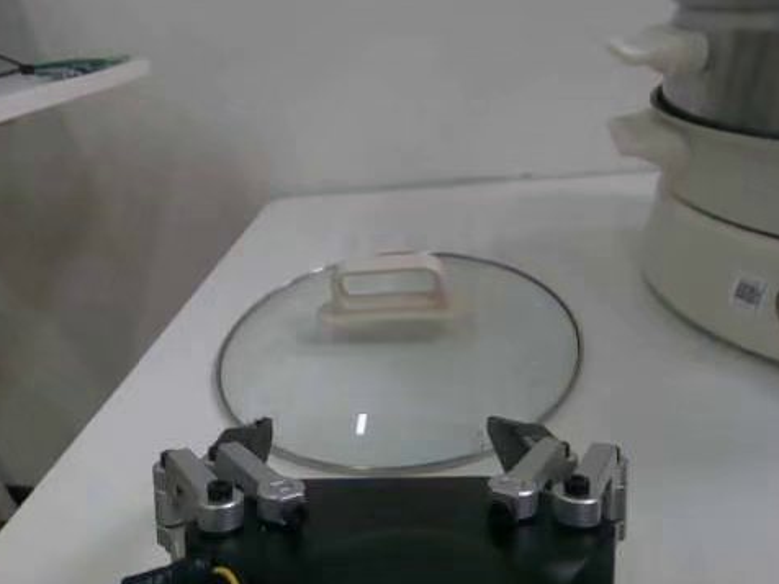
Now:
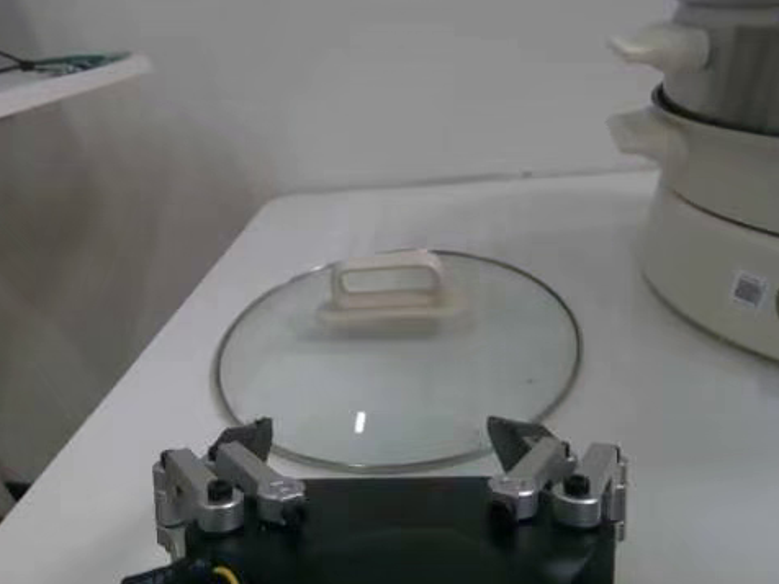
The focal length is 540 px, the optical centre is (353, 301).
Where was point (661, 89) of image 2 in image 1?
[660, 91]
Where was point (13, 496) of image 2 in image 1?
[15, 499]
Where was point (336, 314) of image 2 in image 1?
[337, 317]
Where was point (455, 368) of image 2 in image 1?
[456, 370]
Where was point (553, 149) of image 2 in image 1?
[553, 151]
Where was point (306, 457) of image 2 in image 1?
[308, 458]
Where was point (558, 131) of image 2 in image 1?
[558, 133]
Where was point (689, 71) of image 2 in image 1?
[688, 73]
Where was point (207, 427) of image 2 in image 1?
[207, 428]
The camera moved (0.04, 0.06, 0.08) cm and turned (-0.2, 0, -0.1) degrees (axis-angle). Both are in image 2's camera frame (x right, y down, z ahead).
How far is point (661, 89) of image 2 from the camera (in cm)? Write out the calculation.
Same point in image 1: (660, 91)
Lens distortion: small
Corrected for the turn = (660, 91) rotated by (0.2, 0, 0.1) degrees = (661, 89)
Disparity in x = 661 - 661 = 0 px, too small to triangulate
Estimated depth ≈ 40.2 cm
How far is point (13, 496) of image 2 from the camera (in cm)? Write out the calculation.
Same point in image 1: (15, 499)
Lens distortion: small
Corrected for the turn = (15, 499) rotated by (0.2, 0, 0.1) degrees = (15, 496)
Disparity in x = 15 - 13 = 2 px, too small to triangulate
Estimated depth ≈ 132.8 cm
